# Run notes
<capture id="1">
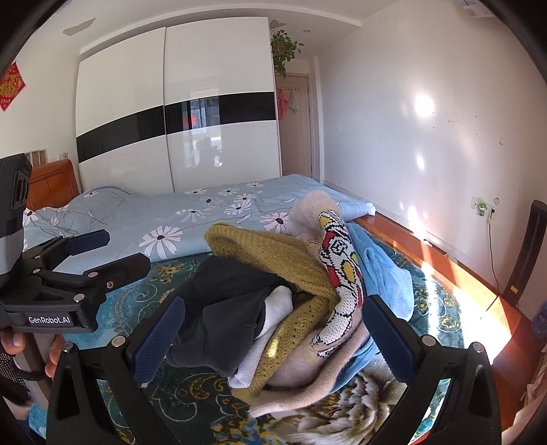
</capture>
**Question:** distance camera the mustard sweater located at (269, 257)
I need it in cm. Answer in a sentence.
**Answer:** From the lens, the mustard sweater located at (269, 257) is about 29.4 cm away.

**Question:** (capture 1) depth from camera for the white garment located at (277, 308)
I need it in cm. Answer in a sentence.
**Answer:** The depth of the white garment located at (277, 308) is 28.2 cm.

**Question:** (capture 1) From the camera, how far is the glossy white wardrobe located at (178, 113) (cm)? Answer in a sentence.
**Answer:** The camera is separated from the glossy white wardrobe located at (178, 113) by 152.3 cm.

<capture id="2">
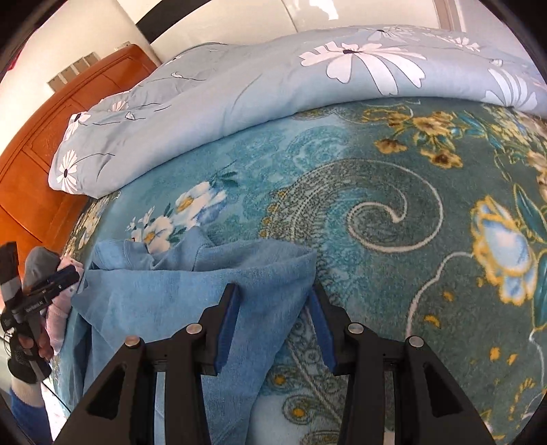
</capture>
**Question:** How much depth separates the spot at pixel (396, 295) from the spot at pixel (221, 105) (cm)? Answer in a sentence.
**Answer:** Depth-wise, the spot at pixel (221, 105) exceeds the spot at pixel (396, 295) by 16.8 cm.

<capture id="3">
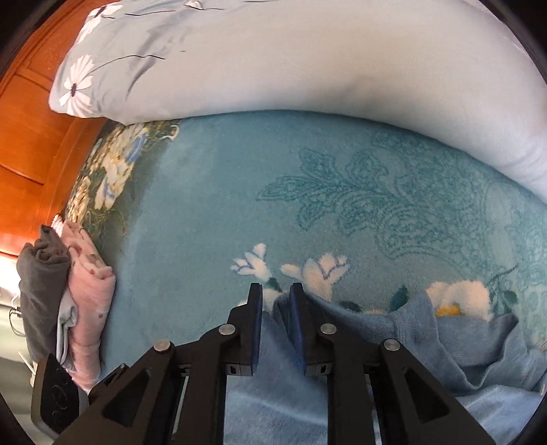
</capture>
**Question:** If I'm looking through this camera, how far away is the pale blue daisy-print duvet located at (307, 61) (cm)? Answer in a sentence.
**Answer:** Relative to the camera, the pale blue daisy-print duvet located at (307, 61) sits at a depth of 13.8 cm.

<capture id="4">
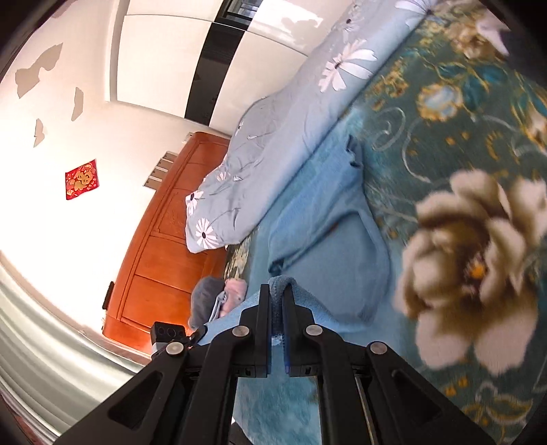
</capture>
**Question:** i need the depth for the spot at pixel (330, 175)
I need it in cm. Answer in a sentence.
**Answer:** The depth at the spot at pixel (330, 175) is 32.8 cm.

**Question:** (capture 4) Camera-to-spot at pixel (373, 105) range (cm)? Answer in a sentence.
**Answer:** Measured from the camera, the spot at pixel (373, 105) is 30.0 cm away.

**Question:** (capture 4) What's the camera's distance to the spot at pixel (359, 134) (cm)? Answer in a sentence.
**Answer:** The distance between the camera and the spot at pixel (359, 134) comes out to 32.4 cm.

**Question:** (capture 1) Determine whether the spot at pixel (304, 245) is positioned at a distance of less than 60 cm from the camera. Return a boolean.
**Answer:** true

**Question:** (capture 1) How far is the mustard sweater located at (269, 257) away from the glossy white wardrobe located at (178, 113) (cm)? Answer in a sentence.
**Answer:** The 3D distance between the mustard sweater located at (269, 257) and the glossy white wardrobe located at (178, 113) comes to 187.3 cm.

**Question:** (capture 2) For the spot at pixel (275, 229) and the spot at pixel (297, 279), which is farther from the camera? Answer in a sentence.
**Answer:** Out of the spot at pixel (275, 229) and the spot at pixel (297, 279), the one further from the camera is the spot at pixel (275, 229).

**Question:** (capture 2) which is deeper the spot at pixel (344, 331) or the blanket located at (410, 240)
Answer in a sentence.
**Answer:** Comparing the spot at pixel (344, 331) with the blanket located at (410, 240), the object at greater depth is the blanket located at (410, 240).

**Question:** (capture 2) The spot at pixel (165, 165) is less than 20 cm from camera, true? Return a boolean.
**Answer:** false

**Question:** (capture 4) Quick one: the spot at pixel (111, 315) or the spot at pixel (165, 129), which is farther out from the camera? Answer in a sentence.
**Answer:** Of the pair the spot at pixel (165, 129) and the spot at pixel (111, 315), the one farther out is the spot at pixel (165, 129).

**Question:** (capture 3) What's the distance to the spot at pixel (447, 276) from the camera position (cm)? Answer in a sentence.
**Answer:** The image puts the spot at pixel (447, 276) at a depth of 11.2 cm.

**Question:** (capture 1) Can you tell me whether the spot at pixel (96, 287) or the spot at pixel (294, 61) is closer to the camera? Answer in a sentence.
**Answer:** The nearer to the camera, of the spot at pixel (96, 287) and the spot at pixel (294, 61), is the spot at pixel (96, 287).

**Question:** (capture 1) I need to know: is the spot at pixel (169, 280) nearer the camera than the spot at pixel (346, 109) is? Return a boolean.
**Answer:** true

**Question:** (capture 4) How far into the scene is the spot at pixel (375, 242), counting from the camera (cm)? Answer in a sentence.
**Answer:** The camera sees the spot at pixel (375, 242) at a depth of 21.8 cm.

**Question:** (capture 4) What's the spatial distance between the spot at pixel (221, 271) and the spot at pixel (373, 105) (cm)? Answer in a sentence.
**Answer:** The real-world distance between the spot at pixel (221, 271) and the spot at pixel (373, 105) is approximately 112.7 cm.

